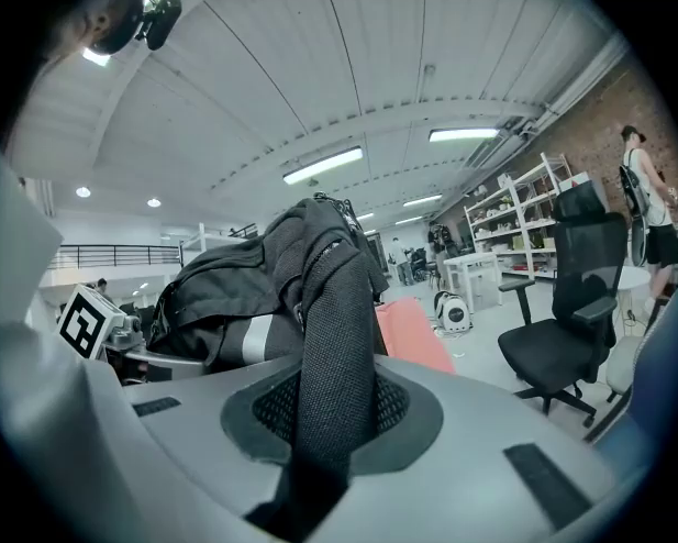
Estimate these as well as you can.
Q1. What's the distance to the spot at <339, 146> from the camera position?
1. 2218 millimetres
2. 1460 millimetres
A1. 1

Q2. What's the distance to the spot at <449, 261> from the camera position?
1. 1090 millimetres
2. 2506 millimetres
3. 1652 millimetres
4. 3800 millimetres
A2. 2

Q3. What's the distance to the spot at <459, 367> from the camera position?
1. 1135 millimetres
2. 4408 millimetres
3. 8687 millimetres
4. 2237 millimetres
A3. 1

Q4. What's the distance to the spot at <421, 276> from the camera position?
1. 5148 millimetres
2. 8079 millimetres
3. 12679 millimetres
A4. 1

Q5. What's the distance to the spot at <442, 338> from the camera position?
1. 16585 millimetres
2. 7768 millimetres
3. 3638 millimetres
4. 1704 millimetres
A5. 4

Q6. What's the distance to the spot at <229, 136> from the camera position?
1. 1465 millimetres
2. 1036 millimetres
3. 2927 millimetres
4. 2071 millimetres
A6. 1

